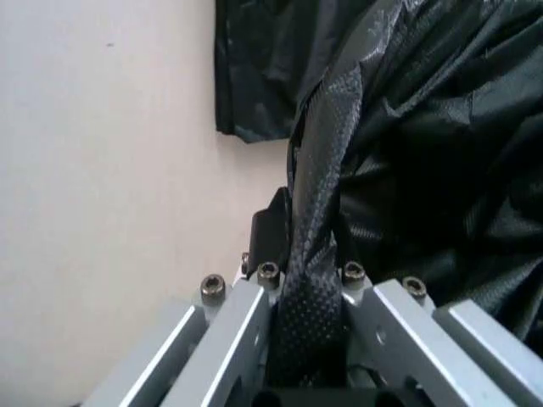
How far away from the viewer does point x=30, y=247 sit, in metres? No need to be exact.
about 0.40 metres
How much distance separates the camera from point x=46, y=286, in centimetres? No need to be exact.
about 42 centimetres
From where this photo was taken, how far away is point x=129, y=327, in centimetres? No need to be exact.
about 48 centimetres
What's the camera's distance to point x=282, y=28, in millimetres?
about 391 millimetres
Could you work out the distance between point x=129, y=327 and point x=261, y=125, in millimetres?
about 345 millimetres
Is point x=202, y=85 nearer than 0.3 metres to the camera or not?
no
